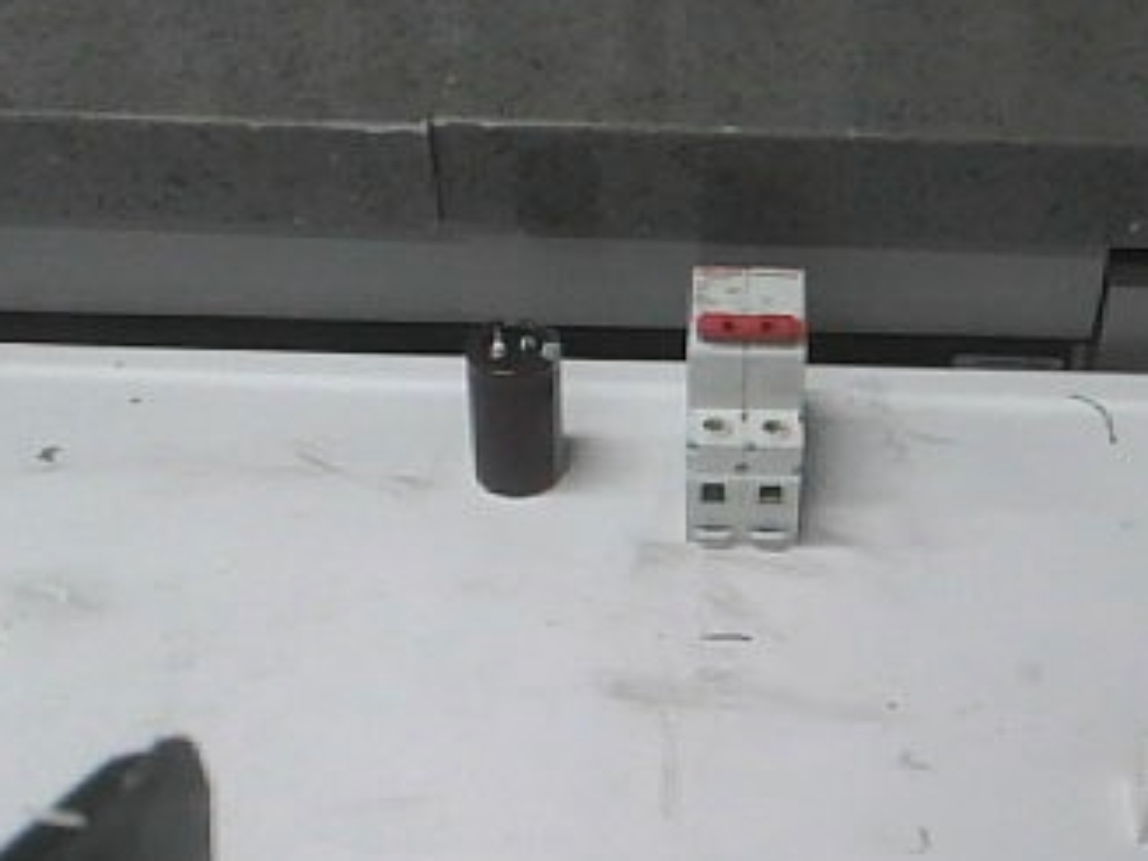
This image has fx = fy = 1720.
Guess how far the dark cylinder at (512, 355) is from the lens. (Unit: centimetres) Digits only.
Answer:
53.3
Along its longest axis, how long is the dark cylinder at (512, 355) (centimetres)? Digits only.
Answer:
5.7
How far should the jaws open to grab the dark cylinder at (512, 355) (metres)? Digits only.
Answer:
0.027
